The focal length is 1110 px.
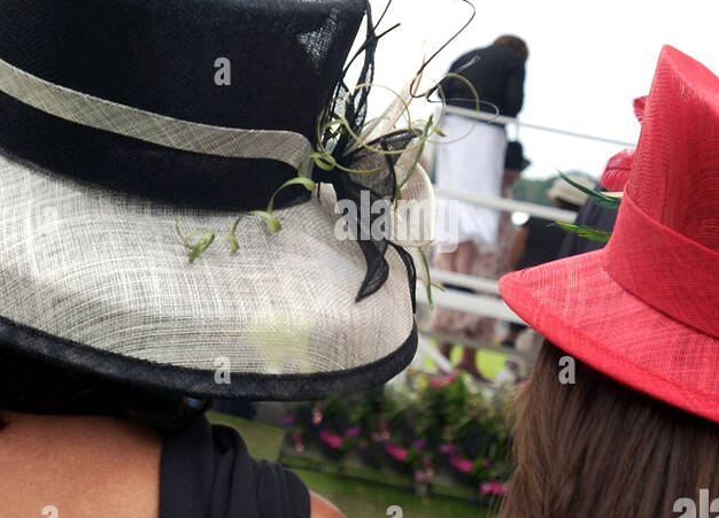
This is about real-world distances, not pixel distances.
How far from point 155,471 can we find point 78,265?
269 mm

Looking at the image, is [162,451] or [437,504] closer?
[162,451]

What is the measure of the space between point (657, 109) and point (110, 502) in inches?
31.9

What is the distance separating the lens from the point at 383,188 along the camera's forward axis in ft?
5.29

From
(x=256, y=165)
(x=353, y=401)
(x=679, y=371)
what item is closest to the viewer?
(x=679, y=371)

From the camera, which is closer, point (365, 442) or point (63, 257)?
point (63, 257)

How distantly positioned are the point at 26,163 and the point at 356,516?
14.5 ft

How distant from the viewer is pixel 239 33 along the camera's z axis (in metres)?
1.39

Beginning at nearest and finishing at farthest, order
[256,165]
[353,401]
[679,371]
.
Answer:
[679,371] < [256,165] < [353,401]

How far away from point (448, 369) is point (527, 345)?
52cm

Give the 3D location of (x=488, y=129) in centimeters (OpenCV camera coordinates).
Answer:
(76, -76, 649)

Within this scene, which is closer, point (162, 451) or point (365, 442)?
point (162, 451)

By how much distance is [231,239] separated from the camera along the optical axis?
148cm

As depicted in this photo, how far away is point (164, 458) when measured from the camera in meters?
1.35

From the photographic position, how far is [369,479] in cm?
621

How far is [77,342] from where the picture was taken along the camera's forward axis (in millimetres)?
1354

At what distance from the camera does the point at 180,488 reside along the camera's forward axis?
4.31ft

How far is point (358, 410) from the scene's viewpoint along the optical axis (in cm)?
602

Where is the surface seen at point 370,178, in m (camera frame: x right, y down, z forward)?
(0.02, -0.12, 1.60)

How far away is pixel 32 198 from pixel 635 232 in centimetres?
77

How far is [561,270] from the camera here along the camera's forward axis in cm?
145

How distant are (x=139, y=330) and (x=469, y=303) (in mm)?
5313

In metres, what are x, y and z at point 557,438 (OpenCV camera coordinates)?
(0.24, 0.21, 1.32)
